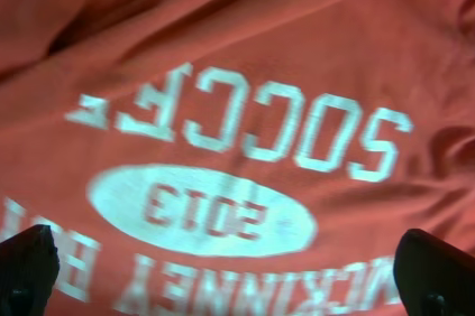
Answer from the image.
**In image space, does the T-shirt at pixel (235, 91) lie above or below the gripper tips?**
above

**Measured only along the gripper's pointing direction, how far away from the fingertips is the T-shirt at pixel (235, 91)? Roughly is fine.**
0.14 metres

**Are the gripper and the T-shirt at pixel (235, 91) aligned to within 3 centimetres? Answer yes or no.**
yes

